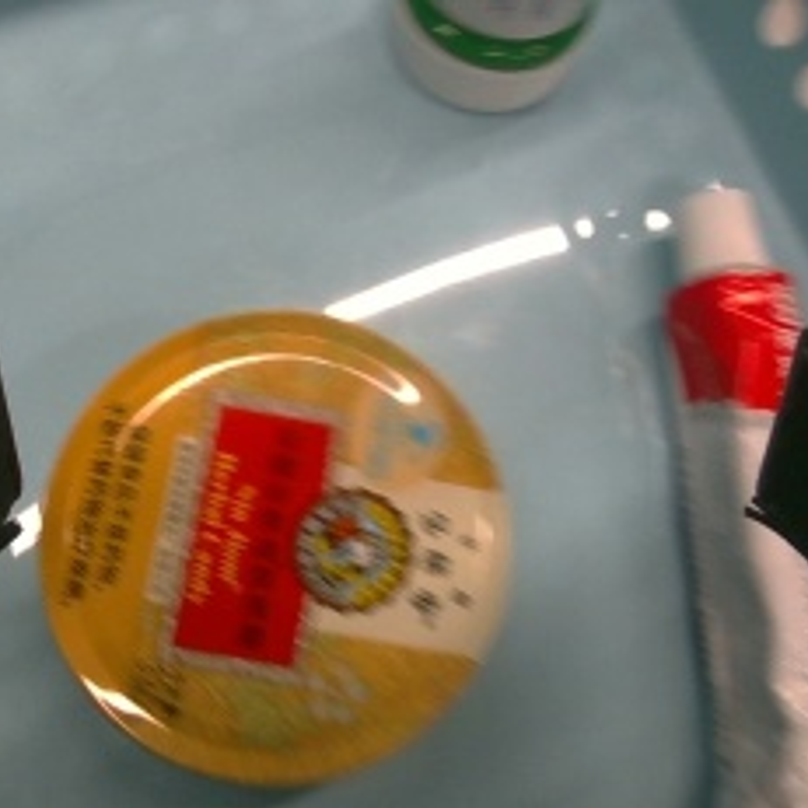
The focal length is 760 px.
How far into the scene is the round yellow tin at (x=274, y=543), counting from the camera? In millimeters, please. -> It's about 108 millimeters away.
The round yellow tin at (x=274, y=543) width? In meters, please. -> About 0.07 meters, judging by the image.
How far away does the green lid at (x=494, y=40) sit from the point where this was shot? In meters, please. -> Around 0.14 meters.
